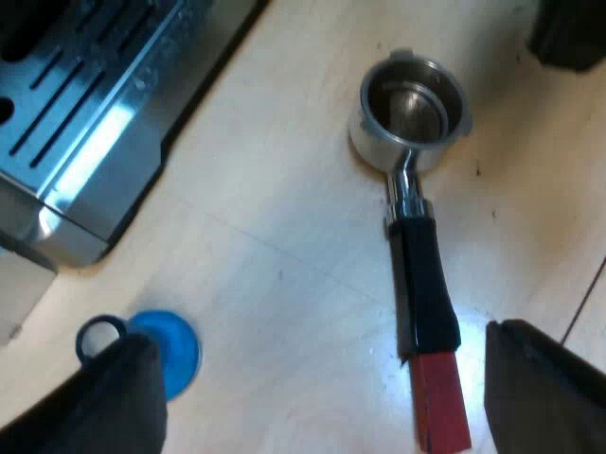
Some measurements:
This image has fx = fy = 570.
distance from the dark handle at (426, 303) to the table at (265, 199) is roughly 117 millimetres
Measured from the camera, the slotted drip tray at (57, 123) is 313 millimetres away.
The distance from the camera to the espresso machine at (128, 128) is 314 millimetres.
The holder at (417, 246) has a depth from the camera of 303 millimetres.
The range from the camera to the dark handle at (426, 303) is 293 millimetres.
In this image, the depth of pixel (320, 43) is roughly 375 millimetres.
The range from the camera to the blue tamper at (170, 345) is 307 millimetres.
